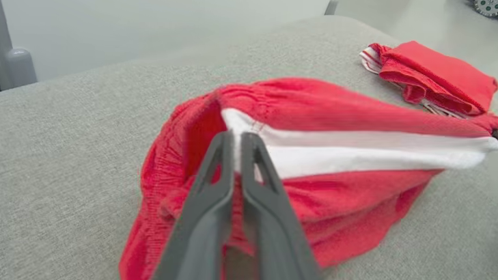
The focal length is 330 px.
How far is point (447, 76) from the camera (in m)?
0.480
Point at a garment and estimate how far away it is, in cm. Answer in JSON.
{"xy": [361, 149], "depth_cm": 15.0}
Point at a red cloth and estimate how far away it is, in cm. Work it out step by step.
Location: (440, 79)
Edges: (379, 58), (490, 103)
Span in the image = sqrt((490 - 379)^2 + (103 - 58)^2) = 120 px
Physical span ≈ 15.8 cm
Depth = focal length * physical span / span in the image = 330 * 15.8 / 120 = 43.5 cm
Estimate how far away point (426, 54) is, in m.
0.537
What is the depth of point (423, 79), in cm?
42.5
